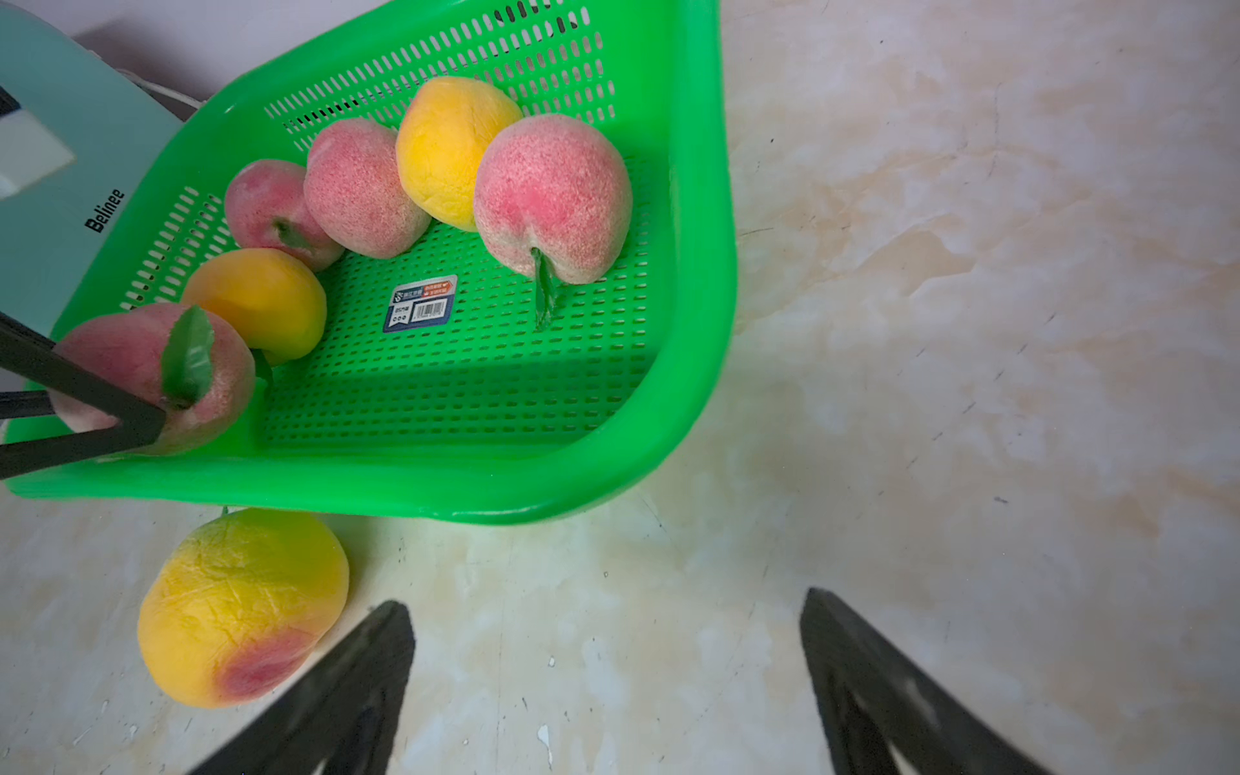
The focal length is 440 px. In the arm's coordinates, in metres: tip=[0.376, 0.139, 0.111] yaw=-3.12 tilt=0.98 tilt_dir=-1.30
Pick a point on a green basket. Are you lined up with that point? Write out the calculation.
Green basket: at (484, 421)
Spot straight below the gripper: (690, 620)
Error right in the image ≈ -0.106 m
Error up in the image ≈ 0.091 m
Image right, in the arm's axes = (cos(yaw), sin(yaw)) = (cos(-3.12), sin(-3.12)) = (-1.000, -0.022)
Image up, in the arm's axes = (-sin(yaw), cos(yaw)) = (0.022, -1.000)
Move = error right · image right + error up · image up = -0.106 · (-1.000, -0.022) + 0.091 · (0.022, -1.000) = (0.108, -0.089) m
New position = tip + move = (0.376, 0.139) + (0.108, -0.089) = (0.484, 0.050) m
Distance to move = √(0.108² + (-0.089)²) = 0.140 m
Lined up (within 0.02 m)? 0.140 ≥ 0.02, so no
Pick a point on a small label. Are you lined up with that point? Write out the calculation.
Small label: at (420, 305)
Spot straight below the gripper: (690, 620)
Error right in the image ≈ -0.165 m
Error up in the image ≈ 0.174 m
Image right, in the arm's axes = (cos(yaw), sin(yaw)) = (cos(-3.12), sin(-3.12)) = (-1.000, -0.022)
Image up, in the arm's axes = (-sin(yaw), cos(yaw)) = (0.022, -1.000)
Move = error right · image right + error up · image up = -0.165 · (-1.000, -0.022) + 0.174 · (0.022, -1.000) = (0.169, -0.170) m
New position = tip + move = (0.376, 0.139) + (0.169, -0.170) = (0.545, -0.031) m
Distance to move = √(0.169² + (-0.170)²) = 0.240 m
Lined up (within 0.02 m)? 0.240 ≥ 0.02, so no
